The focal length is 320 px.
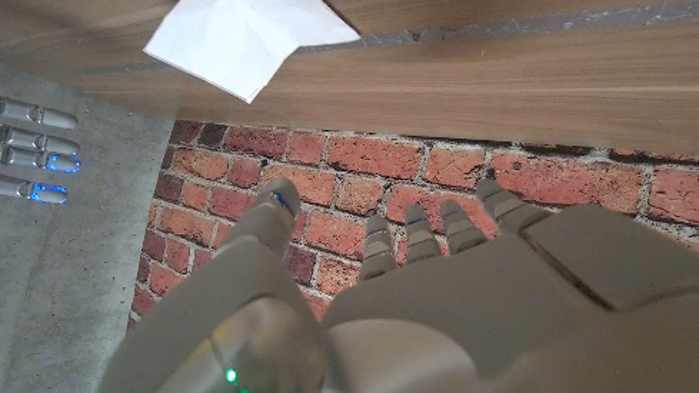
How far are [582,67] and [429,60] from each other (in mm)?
119

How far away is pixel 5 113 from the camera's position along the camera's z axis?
30.8cm

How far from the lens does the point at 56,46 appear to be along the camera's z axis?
1.572ft

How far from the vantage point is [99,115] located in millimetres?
781

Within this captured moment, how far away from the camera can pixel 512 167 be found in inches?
16.94

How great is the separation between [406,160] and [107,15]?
400 millimetres

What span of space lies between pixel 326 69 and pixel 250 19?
0.10 metres

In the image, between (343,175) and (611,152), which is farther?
(343,175)

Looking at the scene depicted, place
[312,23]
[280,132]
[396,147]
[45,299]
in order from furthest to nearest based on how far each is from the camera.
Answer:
[45,299]
[280,132]
[396,147]
[312,23]

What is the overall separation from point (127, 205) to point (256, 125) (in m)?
0.41

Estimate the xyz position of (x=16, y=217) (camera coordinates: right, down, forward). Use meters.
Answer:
(-0.671, 0.038, 0.703)

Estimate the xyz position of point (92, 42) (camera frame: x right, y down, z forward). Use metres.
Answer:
(-0.327, -0.183, 0.428)

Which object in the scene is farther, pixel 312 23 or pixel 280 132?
pixel 280 132

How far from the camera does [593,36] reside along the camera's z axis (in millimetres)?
195

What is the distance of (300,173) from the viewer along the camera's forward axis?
2.055 ft

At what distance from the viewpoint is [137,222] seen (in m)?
0.87

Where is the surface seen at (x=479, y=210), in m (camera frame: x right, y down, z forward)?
(0.189, 0.018, 0.446)

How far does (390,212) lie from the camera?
517 millimetres

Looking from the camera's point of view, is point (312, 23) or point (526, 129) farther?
point (526, 129)

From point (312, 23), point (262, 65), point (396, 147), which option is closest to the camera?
point (312, 23)

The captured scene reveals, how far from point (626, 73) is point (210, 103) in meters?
0.61

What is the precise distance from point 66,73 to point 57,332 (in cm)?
54.0

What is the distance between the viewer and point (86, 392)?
836 millimetres
